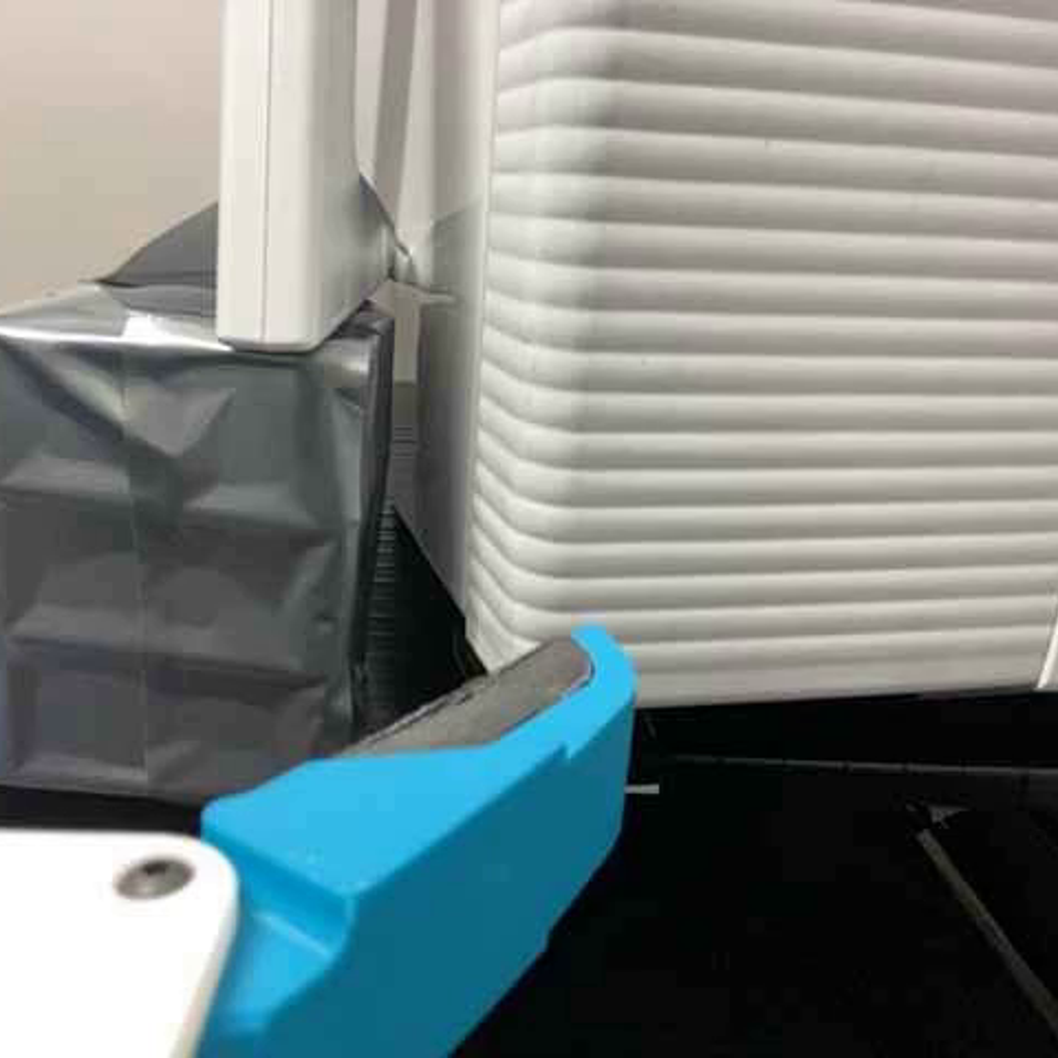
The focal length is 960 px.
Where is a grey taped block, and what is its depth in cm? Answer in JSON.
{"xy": [159, 554], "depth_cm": 21.1}
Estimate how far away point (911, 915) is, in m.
0.283
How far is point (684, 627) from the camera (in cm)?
20.1
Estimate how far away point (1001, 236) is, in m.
0.179
